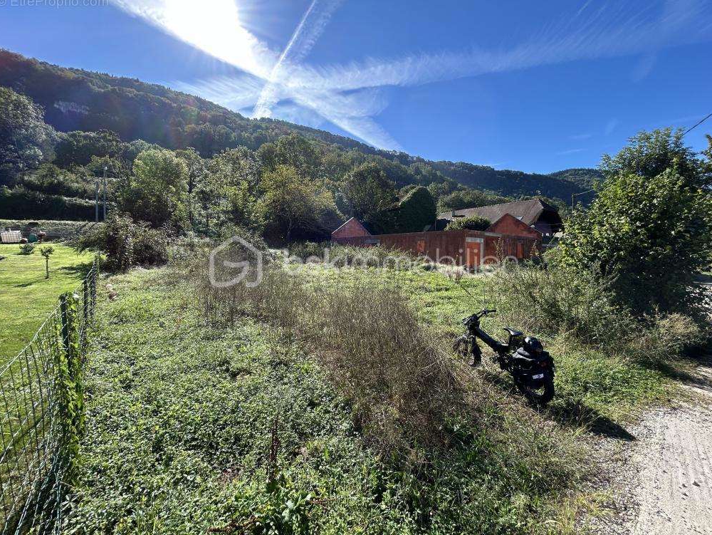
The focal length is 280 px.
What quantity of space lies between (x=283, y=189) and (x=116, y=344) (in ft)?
62.1

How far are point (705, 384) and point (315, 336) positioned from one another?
6.19 meters

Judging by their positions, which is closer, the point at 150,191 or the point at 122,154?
the point at 150,191

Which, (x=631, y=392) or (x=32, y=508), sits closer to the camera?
(x=32, y=508)

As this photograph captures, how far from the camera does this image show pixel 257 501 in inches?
87.0

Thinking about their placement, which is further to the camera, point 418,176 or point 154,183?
point 418,176

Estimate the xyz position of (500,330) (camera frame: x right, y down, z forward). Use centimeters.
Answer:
(302, 131, 583)

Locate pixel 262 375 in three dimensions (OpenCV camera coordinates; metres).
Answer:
(-1.30, 1.49, 4.02)

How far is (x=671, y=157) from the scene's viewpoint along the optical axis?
392 inches

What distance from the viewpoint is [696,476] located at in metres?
2.61

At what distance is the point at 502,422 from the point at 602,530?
3.49 feet

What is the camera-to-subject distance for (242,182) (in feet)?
70.4

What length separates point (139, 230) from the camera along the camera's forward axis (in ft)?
43.0

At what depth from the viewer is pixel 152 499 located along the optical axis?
229cm

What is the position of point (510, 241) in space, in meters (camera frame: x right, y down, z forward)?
(8.04, -1.36, 14.34)

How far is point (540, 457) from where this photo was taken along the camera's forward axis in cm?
269

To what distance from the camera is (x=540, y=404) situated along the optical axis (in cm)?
356

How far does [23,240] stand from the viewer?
2088cm

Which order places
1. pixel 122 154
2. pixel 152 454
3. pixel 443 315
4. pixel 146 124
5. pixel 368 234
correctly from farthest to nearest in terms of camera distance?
1. pixel 146 124
2. pixel 122 154
3. pixel 368 234
4. pixel 443 315
5. pixel 152 454

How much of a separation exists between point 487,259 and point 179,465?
45.7 feet

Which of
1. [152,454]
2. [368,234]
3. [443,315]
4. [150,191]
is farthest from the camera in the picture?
[368,234]

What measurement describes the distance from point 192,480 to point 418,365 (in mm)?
2441

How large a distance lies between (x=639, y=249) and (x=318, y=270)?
9.95 meters
